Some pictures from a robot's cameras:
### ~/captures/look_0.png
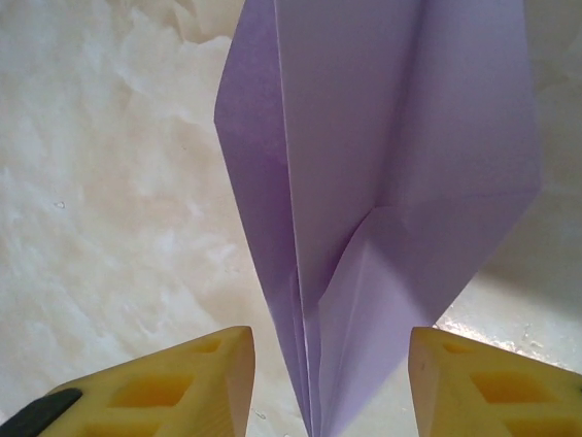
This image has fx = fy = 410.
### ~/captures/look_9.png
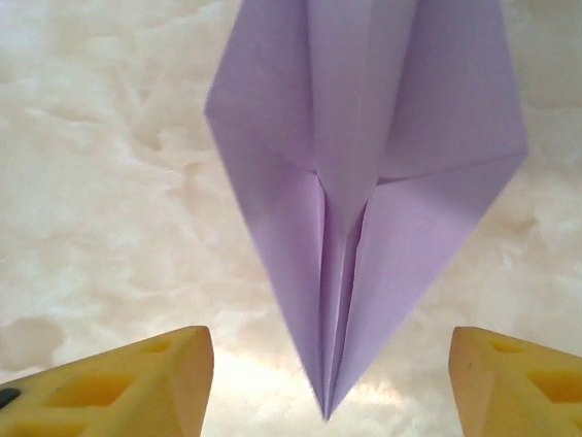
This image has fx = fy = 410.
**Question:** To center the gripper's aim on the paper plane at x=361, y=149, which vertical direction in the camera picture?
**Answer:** up

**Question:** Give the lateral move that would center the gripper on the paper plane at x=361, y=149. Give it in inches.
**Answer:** right: 0.4 inches

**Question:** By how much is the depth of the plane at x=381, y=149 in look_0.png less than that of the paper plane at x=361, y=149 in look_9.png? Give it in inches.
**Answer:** 1.2 inches

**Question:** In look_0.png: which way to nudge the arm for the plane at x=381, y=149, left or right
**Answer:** right

